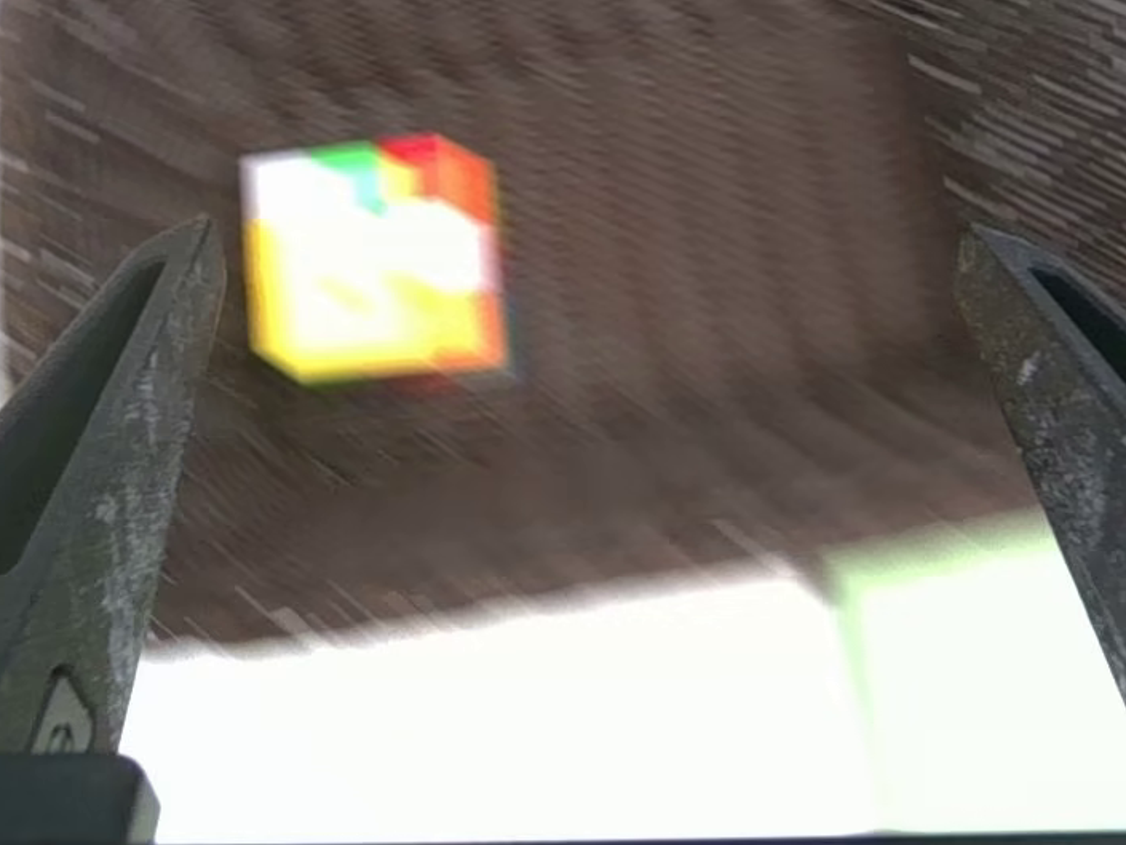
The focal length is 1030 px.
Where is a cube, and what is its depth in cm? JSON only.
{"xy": [371, 259], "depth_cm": 27.4}
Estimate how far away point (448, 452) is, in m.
0.323
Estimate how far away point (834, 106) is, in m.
0.341
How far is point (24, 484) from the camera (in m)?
0.085
